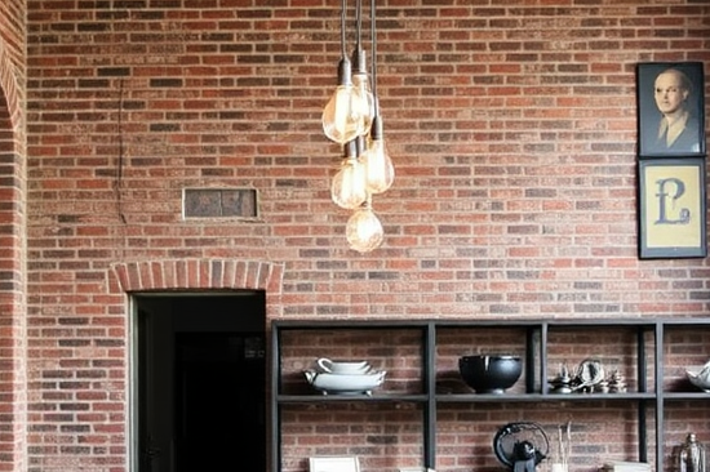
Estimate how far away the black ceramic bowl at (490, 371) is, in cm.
748.8
